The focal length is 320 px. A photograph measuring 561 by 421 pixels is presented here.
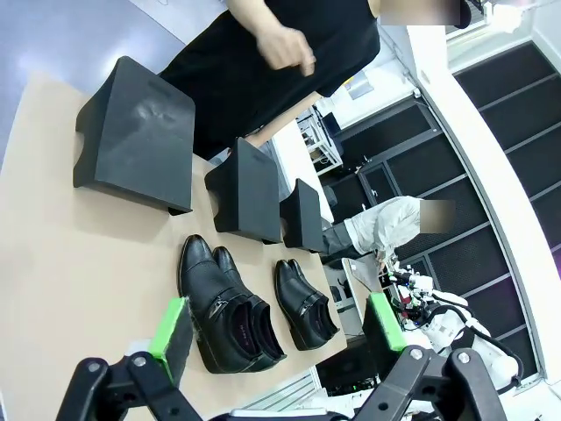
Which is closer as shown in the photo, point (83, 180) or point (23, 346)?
point (23, 346)

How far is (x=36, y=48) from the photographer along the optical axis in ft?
4.08

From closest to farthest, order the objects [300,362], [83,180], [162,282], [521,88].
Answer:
[83,180], [162,282], [300,362], [521,88]

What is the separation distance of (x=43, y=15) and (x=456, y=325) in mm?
2795

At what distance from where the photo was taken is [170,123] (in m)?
0.56

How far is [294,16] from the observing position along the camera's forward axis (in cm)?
71.3

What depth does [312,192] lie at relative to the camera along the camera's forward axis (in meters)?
1.21

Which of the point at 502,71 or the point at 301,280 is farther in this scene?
the point at 502,71

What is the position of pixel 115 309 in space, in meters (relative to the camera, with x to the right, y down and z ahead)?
(-0.241, 0.137, 0.409)

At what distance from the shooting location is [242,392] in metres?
0.56

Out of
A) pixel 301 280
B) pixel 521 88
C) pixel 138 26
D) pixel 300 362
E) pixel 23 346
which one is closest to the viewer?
pixel 23 346

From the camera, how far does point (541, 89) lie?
10.784 ft

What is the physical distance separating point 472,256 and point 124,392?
469.5 centimetres

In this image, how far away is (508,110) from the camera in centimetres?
358.1

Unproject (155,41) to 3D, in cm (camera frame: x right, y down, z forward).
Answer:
(-116.2, -162.4, 251.0)

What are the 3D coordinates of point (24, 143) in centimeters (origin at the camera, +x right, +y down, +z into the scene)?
(-37.9, -10.7, 35.6)

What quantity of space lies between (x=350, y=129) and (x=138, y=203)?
521.8 centimetres

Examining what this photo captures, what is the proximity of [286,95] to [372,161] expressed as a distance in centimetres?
442.4

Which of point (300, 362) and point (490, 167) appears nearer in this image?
point (300, 362)

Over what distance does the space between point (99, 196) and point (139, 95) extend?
0.627 feet

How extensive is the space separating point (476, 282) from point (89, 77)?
189.32 inches

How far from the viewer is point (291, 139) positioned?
1950mm

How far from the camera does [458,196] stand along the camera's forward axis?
13.546 ft
